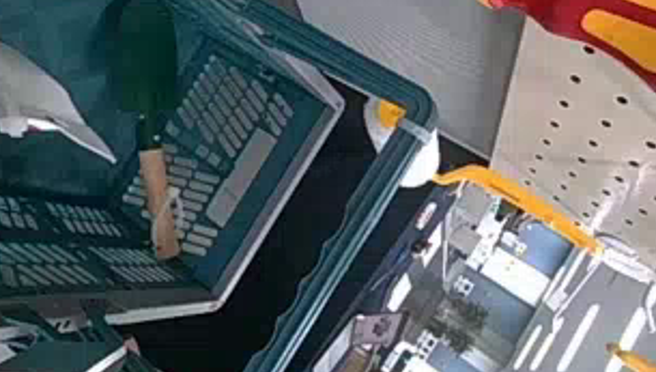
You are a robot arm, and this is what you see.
d(the surface at (84, 39), the surface at (459, 74)) (mm) = 308
farther object (the surface at (459, 74) | the surface at (414, 97)) = surface at (459, 74)
camera depth of the surface at (293, 160) (mm) = 383
